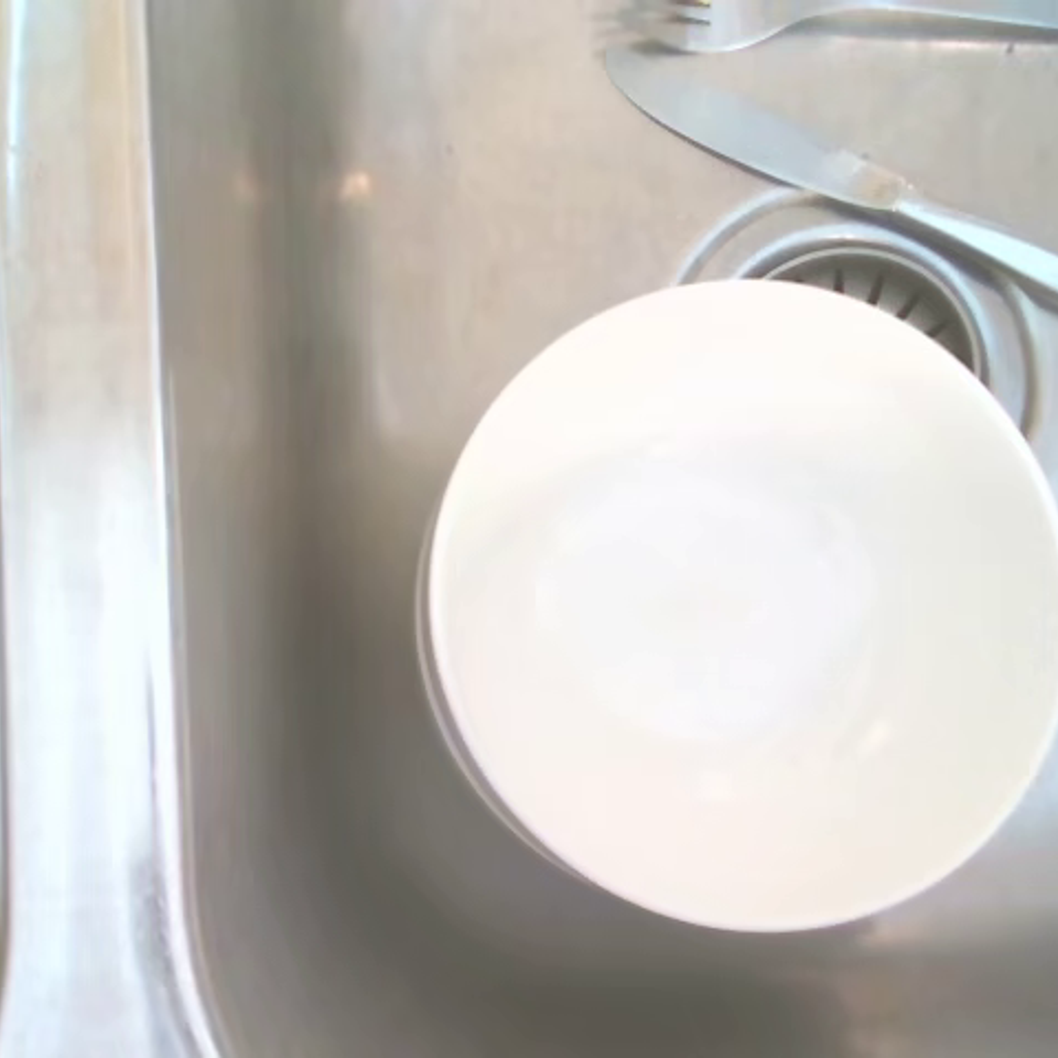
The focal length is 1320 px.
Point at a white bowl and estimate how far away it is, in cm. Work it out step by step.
Location: (746, 602)
Opposite edges: (450, 476), (1052, 734)
Span in the image = sqrt((1052 - 450)**2 + (734 - 476)**2) = 655 px
True span ~ 16.1 cm
Distance = focal length * true span / span in the image = 1320 * 16.1 / 655 = 32.4 cm
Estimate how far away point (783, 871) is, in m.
0.333
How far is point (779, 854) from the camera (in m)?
0.336
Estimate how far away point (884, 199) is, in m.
0.453
